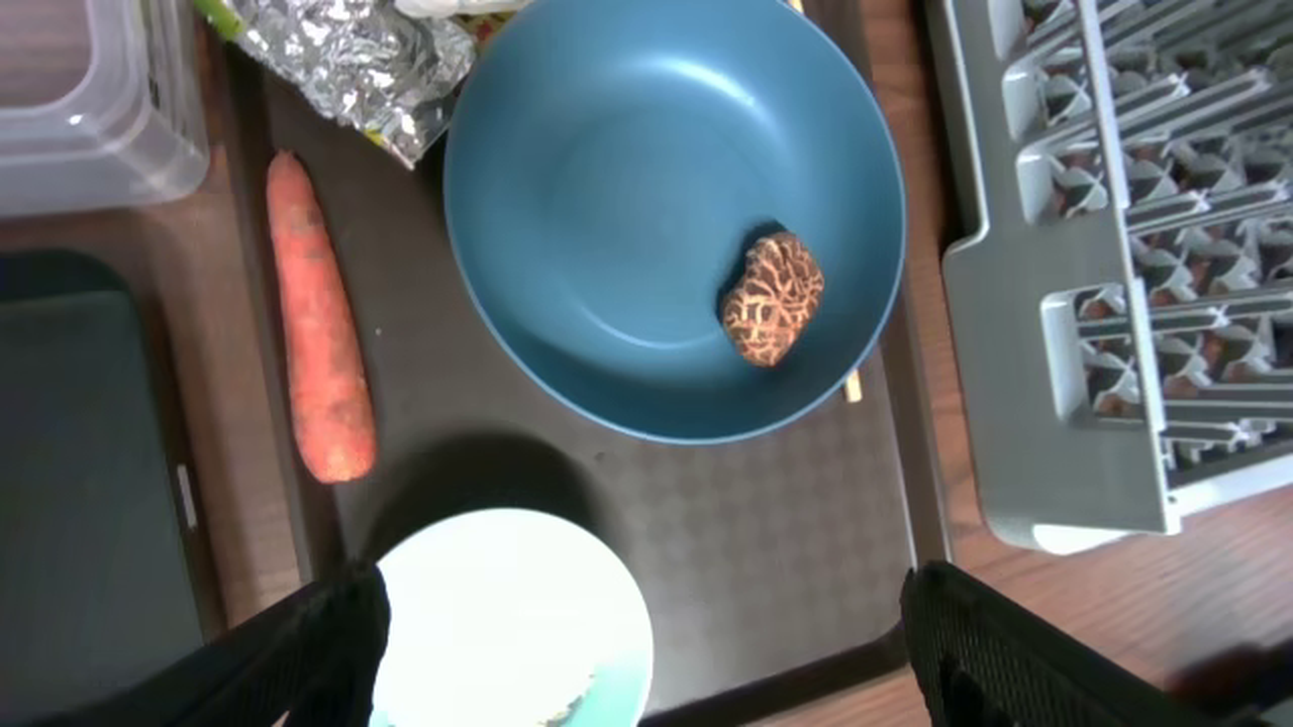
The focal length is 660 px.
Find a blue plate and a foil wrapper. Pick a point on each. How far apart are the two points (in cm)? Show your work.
Blue plate: at (671, 130), depth ≈ 31.7 cm
Foil wrapper: at (374, 63), depth ≈ 26.7 cm
Offset across the image ≈ 12.3 cm
Depth offset = 31.7 − 26.7 = 5.0 cm
Distance = √(offset across the image² + depth offset²) = √(12.3² + 5.0²) = 13.3 cm
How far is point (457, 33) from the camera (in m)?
0.27
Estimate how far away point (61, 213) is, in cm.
25.0
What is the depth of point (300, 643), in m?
0.07
